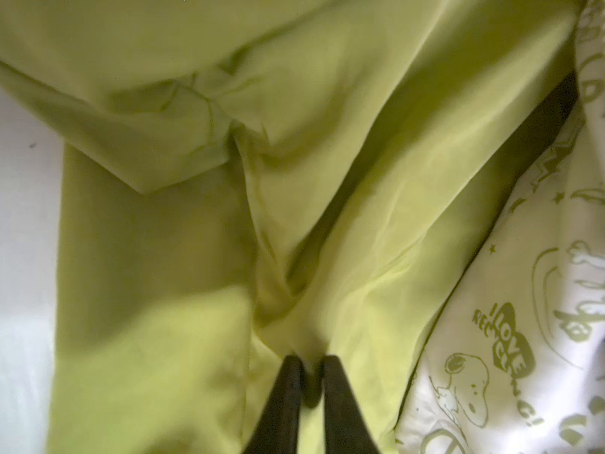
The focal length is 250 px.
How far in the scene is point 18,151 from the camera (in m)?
0.10

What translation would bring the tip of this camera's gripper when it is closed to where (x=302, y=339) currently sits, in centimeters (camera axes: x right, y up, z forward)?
(-0.3, 1.1, 0.3)

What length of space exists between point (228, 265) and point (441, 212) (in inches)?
3.84

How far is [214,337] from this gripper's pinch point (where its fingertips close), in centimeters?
4.9

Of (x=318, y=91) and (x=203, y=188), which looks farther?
(x=203, y=188)

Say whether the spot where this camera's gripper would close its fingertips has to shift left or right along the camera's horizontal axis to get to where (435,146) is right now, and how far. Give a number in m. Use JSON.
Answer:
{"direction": "right", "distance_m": 0.044}

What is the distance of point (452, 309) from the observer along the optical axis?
0.497 feet

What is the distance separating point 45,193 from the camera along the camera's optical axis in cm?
9.9

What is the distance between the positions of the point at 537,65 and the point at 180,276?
148mm

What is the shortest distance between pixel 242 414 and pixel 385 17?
0.16 metres

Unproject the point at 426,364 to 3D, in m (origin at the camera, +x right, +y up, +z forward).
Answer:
(0.081, -0.084, 0.160)

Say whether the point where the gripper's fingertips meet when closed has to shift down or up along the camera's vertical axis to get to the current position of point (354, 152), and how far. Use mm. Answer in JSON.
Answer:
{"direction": "up", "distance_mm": 75}

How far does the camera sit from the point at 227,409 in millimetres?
126

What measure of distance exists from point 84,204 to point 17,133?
33 mm

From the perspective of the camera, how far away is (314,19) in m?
0.07

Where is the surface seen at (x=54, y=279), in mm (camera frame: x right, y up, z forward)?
(-100, -20, 106)

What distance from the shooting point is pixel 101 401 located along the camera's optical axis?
107 mm

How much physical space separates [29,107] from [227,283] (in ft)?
0.27

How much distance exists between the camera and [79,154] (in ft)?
0.29

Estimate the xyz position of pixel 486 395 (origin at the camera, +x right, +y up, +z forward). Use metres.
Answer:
(0.099, -0.085, 0.131)

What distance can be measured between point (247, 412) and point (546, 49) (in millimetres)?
182

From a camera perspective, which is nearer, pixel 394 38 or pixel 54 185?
pixel 394 38

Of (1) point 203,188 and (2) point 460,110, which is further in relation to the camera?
(1) point 203,188

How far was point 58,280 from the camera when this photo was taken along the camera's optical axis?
0.10 metres

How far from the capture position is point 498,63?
7.8 centimetres
